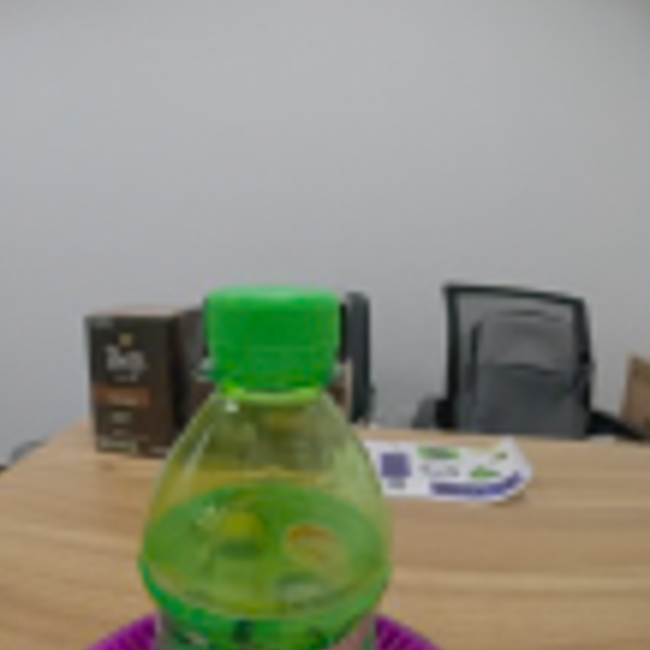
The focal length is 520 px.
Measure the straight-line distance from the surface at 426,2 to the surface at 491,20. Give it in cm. 23
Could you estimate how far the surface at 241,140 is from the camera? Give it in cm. 164
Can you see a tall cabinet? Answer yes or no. No
